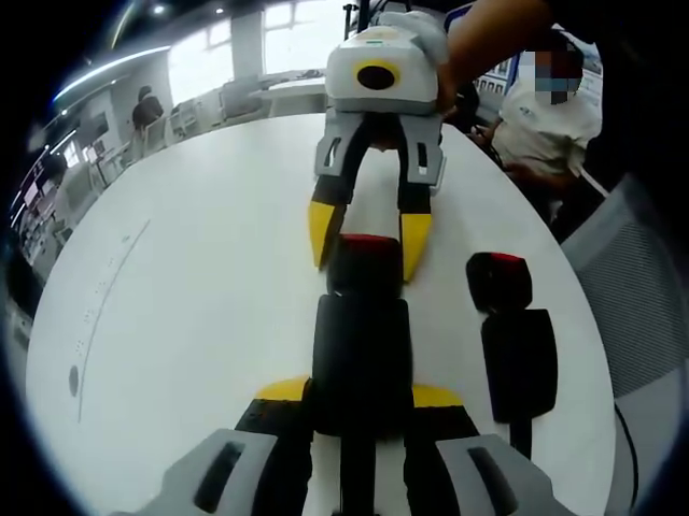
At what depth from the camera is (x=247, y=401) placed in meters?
0.11

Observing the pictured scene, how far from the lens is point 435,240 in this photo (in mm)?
198

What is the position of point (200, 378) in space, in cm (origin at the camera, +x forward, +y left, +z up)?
(11.6, 10.4, -7.1)

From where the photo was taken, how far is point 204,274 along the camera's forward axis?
169 millimetres

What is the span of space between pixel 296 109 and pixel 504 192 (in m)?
2.13

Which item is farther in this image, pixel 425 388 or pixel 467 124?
pixel 467 124

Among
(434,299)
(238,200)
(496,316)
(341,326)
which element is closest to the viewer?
(341,326)

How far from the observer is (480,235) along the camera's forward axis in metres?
0.21

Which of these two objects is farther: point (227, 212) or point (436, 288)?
point (227, 212)

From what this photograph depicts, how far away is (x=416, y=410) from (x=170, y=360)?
168 mm

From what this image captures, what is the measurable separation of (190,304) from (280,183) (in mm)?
178

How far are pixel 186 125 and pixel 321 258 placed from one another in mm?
3856

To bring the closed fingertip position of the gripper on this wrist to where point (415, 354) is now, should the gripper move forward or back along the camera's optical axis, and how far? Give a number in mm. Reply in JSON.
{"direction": "forward", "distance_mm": 20}

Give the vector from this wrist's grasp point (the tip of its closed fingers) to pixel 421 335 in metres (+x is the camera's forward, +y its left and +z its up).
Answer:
(0.028, -0.041, 0.018)

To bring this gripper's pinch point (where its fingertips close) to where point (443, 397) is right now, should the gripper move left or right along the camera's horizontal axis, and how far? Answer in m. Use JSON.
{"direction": "right", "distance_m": 0.035}

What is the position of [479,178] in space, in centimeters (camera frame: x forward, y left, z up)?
(28.6, -19.1, 14.6)

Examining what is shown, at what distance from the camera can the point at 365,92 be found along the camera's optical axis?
12.3cm

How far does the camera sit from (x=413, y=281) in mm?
170

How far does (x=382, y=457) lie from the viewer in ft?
0.32

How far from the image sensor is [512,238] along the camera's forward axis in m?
0.21

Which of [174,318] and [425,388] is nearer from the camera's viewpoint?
[425,388]

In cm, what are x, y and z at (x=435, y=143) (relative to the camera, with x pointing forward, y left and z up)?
(14.5, -6.2, 10.1)

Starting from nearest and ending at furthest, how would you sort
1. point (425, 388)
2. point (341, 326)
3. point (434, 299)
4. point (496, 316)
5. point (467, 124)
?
1. point (425, 388)
2. point (341, 326)
3. point (496, 316)
4. point (434, 299)
5. point (467, 124)

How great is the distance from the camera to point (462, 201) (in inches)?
9.52

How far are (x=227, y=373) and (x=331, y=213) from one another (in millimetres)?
134

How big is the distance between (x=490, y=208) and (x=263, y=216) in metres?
0.27

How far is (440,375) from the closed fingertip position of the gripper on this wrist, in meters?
0.05
